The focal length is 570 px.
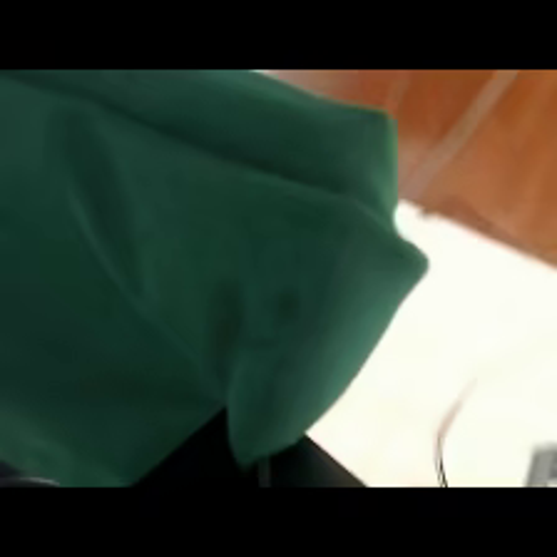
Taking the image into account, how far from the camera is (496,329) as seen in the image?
0.64 meters

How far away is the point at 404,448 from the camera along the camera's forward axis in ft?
2.07

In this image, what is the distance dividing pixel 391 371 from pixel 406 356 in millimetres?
22

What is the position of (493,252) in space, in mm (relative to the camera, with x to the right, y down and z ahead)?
(265, -60, 600)

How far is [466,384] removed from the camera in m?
0.65

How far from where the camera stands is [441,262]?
0.57 metres

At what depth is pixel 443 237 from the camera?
56.2 cm

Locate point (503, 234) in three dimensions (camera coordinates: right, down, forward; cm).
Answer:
(27.4, -7.8, 59.7)

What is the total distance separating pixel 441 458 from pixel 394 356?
0.17 metres

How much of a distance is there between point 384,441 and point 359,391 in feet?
0.26

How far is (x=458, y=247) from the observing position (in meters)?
0.58

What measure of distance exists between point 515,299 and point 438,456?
0.20 metres

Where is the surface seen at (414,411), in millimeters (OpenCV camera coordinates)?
(188, 112, 622)

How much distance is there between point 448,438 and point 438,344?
0.13 m

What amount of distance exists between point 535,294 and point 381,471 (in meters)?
0.27

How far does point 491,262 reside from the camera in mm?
602

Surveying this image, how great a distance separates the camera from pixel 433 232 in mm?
554

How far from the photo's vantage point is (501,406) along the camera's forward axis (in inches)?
26.86
